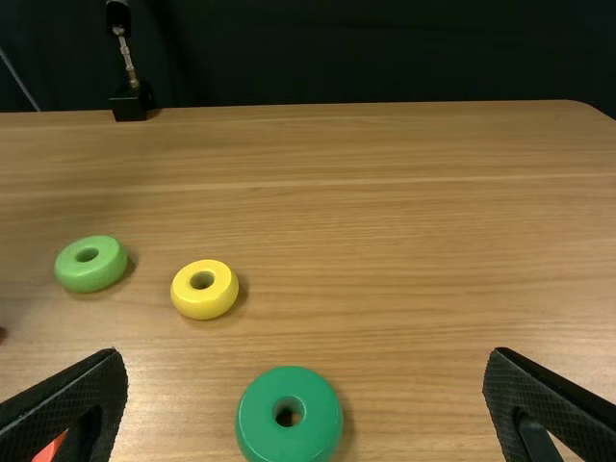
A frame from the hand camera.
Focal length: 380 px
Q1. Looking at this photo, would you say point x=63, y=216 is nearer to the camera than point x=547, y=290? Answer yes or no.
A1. No

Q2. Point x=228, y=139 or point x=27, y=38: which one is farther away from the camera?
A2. Point x=27, y=38

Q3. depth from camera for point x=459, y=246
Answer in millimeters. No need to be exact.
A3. 329 mm

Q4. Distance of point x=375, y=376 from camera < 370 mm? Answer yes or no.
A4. Yes

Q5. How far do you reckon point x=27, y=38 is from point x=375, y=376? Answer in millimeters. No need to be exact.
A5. 738 mm

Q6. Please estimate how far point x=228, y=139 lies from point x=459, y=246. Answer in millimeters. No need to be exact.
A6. 323 mm

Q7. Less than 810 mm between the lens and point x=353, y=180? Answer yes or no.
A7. Yes

